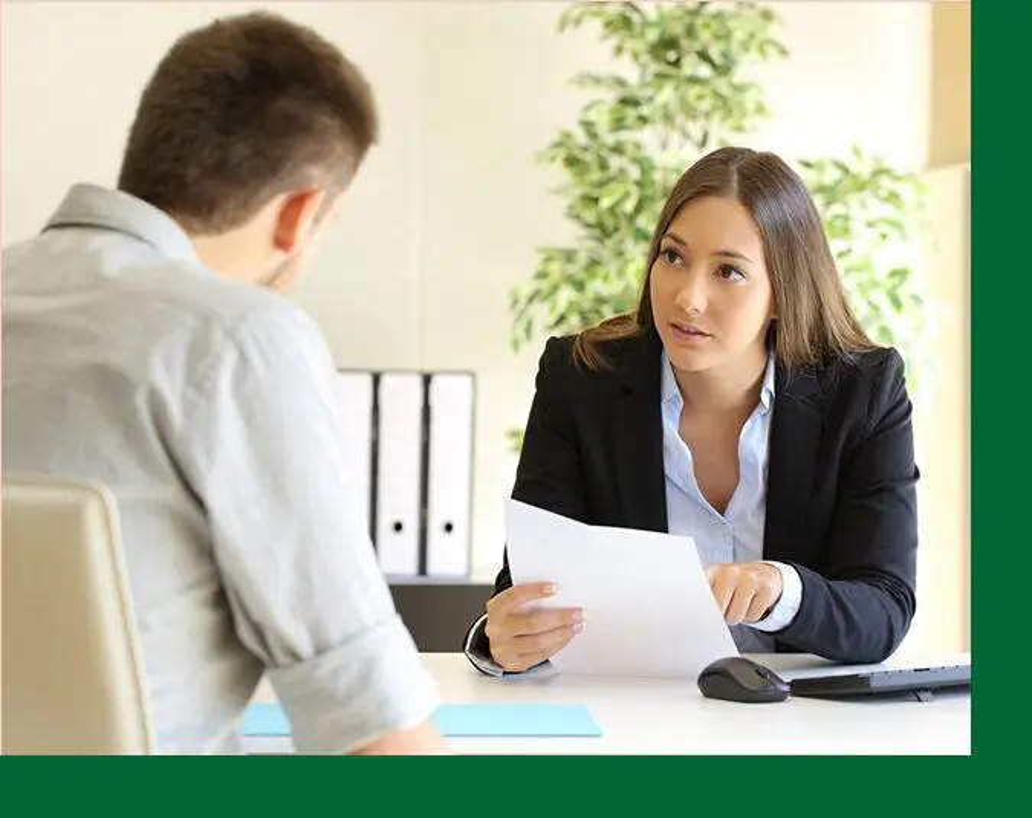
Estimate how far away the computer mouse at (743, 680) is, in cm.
231.9
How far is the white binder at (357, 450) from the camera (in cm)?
366.8
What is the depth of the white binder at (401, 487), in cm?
369.0
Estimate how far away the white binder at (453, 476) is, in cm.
371.7
